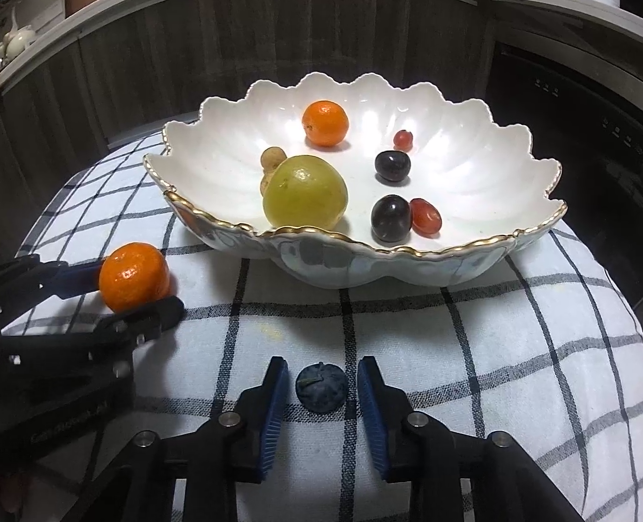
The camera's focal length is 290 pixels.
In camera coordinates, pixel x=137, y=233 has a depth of 19.6 centimetres.
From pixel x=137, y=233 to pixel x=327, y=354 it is 17.7 centimetres.
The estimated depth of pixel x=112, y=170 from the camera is 28.0 centimetres.
